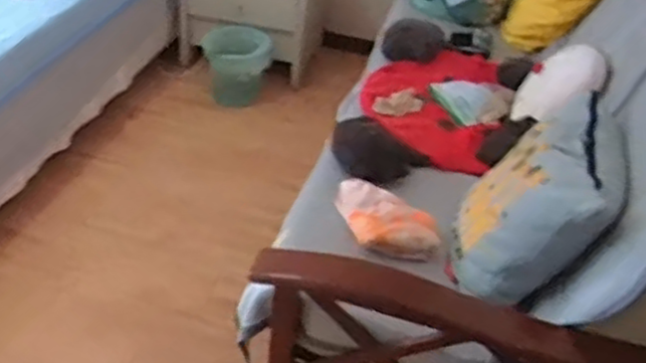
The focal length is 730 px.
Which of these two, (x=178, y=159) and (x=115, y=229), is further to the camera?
(x=178, y=159)

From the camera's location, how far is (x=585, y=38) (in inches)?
73.58

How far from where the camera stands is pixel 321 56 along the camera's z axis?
285.4 centimetres

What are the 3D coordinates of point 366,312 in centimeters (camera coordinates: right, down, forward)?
(7.6, 23.6, 133.9)

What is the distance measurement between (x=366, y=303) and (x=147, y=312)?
0.821 meters

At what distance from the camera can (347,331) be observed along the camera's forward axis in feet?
4.524

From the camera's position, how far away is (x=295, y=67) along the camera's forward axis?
8.969 feet

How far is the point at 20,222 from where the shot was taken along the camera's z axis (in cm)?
209.9

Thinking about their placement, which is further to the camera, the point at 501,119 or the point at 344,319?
the point at 501,119

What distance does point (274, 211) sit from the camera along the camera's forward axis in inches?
87.59

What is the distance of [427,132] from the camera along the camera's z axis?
5.972 ft

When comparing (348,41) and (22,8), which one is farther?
(348,41)

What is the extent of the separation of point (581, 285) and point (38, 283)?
1401 millimetres

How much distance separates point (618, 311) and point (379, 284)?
14.73 inches

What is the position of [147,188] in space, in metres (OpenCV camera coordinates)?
(-0.552, 0.021, 2.241)

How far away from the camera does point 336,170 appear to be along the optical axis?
1686 millimetres

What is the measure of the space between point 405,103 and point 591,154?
0.588 m

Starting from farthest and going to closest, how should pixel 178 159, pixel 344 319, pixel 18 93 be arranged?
pixel 178 159
pixel 18 93
pixel 344 319

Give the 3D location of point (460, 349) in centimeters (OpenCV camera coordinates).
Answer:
(23.9, 29.5, 132.4)

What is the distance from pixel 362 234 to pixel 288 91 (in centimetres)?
143.0

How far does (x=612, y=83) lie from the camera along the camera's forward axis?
1722mm

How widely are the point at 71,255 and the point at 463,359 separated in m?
1.203

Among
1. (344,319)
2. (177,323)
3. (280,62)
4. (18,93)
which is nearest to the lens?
(344,319)
